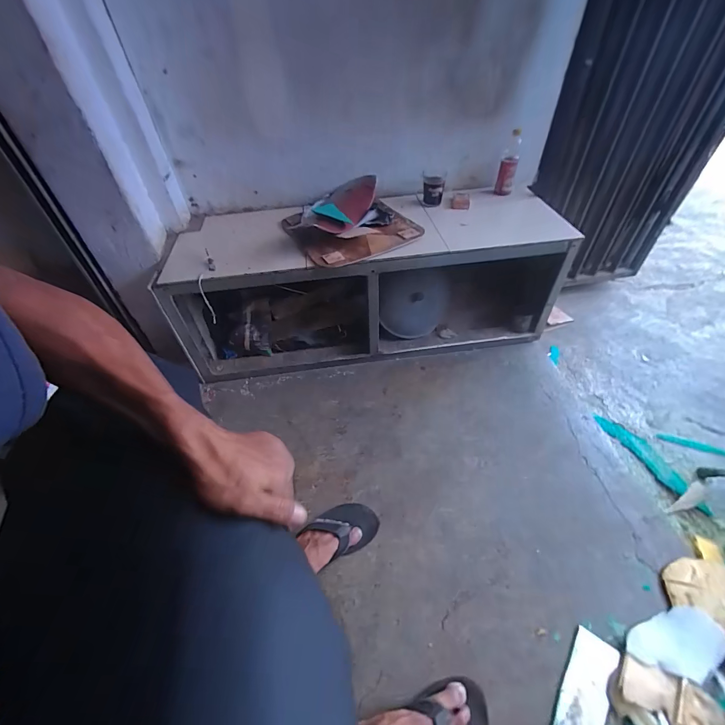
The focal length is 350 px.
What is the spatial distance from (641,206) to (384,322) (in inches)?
50.97

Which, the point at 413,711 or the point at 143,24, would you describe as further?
the point at 143,24

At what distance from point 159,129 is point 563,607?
1.519m

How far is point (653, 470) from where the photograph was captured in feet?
3.480

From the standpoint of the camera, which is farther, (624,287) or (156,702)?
(624,287)

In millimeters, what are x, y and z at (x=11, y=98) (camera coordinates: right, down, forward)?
(-694, -522, 690)

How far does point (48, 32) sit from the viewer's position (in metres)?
0.680

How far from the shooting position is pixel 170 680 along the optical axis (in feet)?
0.979

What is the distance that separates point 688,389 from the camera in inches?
51.60

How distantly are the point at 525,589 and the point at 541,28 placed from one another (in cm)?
159.8

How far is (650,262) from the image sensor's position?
189.9 cm

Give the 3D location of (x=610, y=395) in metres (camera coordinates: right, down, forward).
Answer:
(0.912, 0.120, 1.284)

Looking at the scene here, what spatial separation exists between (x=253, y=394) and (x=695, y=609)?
1.182 meters

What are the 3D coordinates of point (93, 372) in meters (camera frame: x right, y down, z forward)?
(-0.237, 0.009, 0.308)

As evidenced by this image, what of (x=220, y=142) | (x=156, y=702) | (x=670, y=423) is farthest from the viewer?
(x=670, y=423)

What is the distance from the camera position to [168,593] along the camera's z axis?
332mm

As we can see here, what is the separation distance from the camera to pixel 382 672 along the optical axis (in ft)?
2.161

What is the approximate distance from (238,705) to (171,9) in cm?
116.2

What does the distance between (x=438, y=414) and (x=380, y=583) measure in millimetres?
486

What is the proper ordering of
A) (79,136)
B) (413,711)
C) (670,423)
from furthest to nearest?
(670,423) → (79,136) → (413,711)

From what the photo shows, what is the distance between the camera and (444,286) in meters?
1.112

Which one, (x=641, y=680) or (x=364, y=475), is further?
(x=364, y=475)

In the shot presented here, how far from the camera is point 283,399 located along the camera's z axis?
3.738 ft
